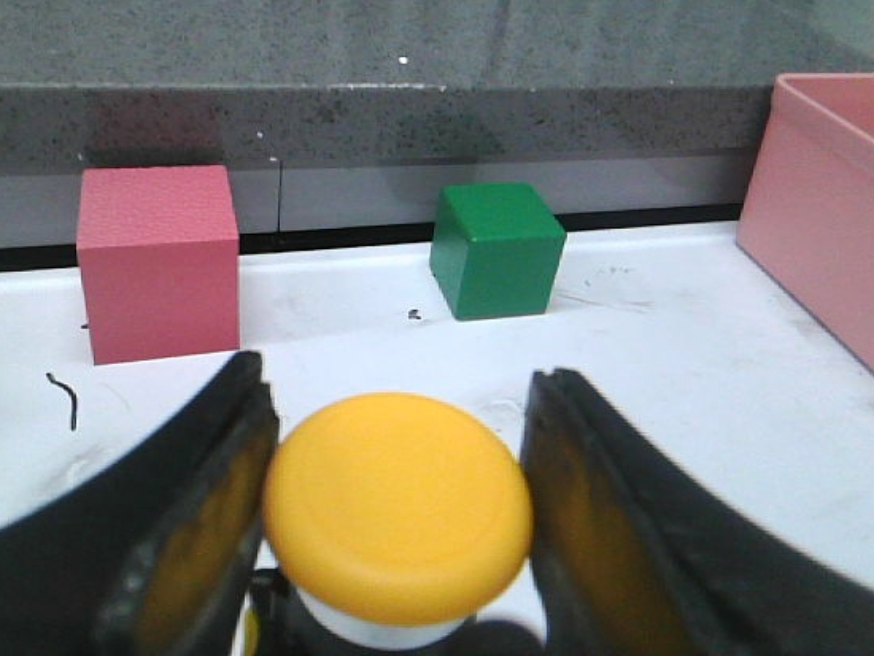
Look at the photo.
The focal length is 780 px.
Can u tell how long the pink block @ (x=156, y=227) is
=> approximately 0.081 m
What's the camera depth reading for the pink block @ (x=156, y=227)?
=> approximately 0.309 m
